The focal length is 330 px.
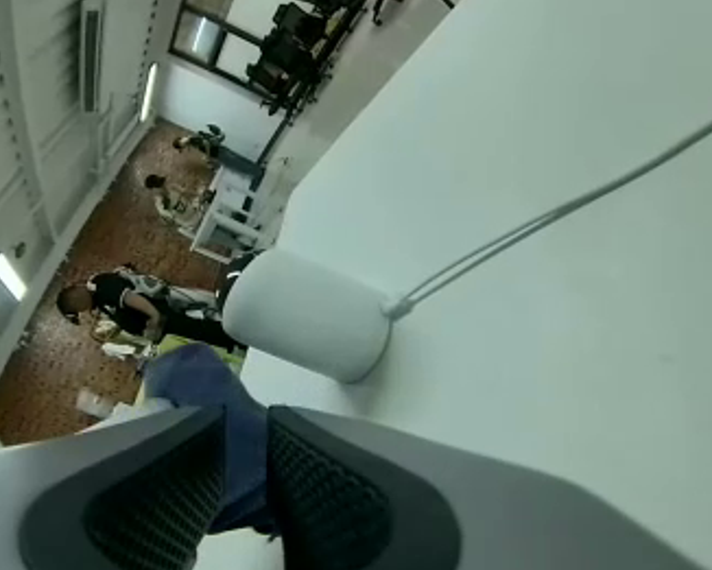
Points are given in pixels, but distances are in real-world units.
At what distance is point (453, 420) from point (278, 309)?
110 millimetres

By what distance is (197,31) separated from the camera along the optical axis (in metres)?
3.502

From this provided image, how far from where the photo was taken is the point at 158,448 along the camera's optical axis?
0.234 ft

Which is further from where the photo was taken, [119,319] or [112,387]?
[112,387]

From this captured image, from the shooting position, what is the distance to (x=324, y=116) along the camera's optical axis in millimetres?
3588

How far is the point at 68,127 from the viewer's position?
8.665ft

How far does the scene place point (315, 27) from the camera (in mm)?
3989

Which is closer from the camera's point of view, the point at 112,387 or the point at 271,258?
the point at 271,258

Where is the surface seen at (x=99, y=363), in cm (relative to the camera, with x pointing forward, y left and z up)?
(348.2, 329.7, -116.4)

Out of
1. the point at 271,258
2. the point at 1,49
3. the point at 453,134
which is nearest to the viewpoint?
the point at 271,258

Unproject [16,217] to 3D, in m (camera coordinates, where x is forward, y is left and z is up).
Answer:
(2.394, 3.762, 0.699)

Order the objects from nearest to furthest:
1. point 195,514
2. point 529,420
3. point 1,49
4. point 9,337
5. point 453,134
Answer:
point 195,514, point 529,420, point 453,134, point 1,49, point 9,337

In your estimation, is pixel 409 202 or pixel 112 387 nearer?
pixel 409 202

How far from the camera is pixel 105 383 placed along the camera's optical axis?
11.402 feet

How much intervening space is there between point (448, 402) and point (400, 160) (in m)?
0.223

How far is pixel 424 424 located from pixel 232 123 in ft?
16.821

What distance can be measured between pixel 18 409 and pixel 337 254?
16.190ft

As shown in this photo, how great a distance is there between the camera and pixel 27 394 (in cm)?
277.2

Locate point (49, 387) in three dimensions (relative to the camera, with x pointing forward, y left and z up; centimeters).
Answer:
(298.3, 376.3, -148.3)

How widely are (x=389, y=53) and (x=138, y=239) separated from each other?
13.298ft

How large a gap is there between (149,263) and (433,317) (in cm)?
489.6

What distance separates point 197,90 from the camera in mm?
3816

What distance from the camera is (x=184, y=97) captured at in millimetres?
3834
